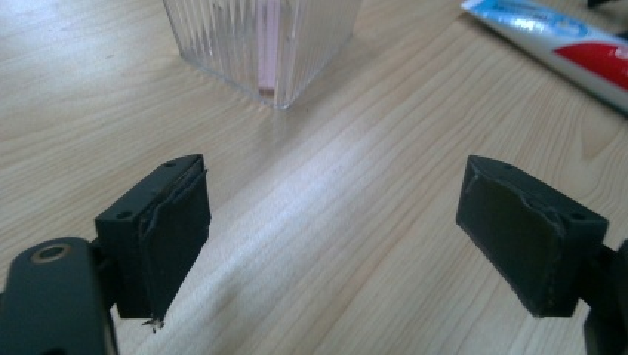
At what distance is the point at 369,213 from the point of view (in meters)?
0.168

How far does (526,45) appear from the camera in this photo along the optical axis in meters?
0.248

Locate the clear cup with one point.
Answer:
(258, 40)

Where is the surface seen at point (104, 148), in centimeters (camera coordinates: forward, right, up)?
(16.3, -10.7, 1.5)

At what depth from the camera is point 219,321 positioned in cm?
13.3

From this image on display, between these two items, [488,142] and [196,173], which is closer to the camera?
[196,173]

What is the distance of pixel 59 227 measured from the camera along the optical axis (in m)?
0.141

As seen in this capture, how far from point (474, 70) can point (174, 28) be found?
0.209 m

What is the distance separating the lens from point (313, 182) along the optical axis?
0.563 feet

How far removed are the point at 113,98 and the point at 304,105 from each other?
0.355 ft

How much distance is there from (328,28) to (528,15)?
0.178 m

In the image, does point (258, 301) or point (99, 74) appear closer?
point (258, 301)

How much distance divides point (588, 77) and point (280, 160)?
0.234 metres

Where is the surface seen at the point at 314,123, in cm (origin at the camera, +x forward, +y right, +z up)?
(19.2, 0.0, 3.2)

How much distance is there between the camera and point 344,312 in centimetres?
14.2

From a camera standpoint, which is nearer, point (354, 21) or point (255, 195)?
point (255, 195)

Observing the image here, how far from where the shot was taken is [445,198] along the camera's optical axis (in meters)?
0.180

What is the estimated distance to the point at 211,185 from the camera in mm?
162
